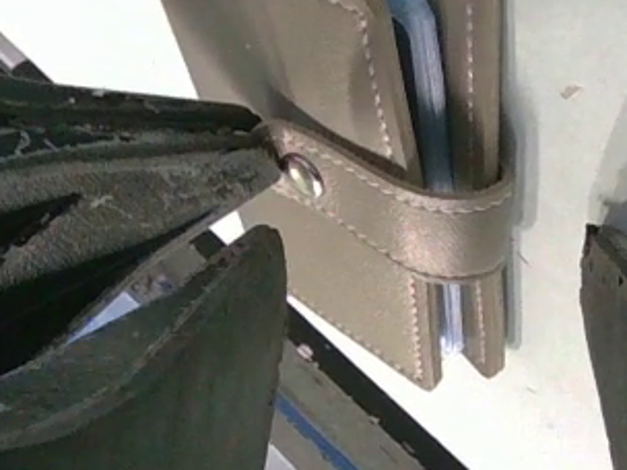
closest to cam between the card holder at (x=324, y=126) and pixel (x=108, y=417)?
pixel (x=108, y=417)
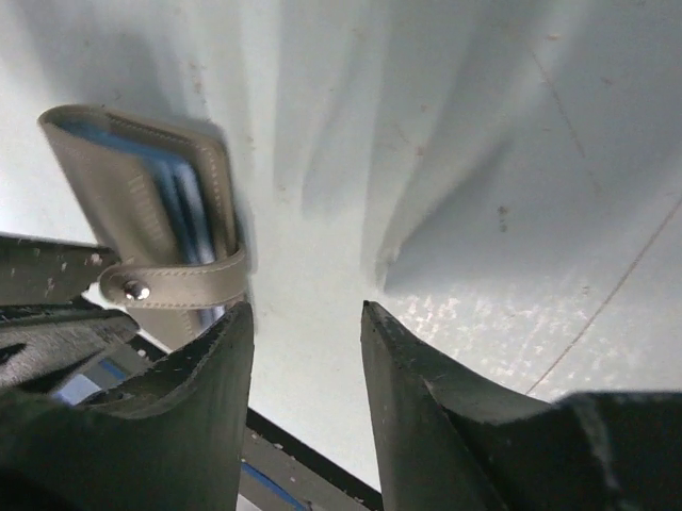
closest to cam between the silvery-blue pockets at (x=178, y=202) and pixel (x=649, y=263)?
pixel (x=649, y=263)
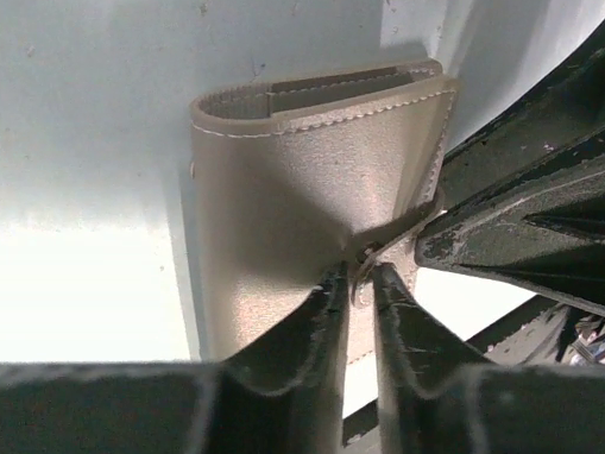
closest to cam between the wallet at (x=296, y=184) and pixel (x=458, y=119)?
wallet at (x=296, y=184)
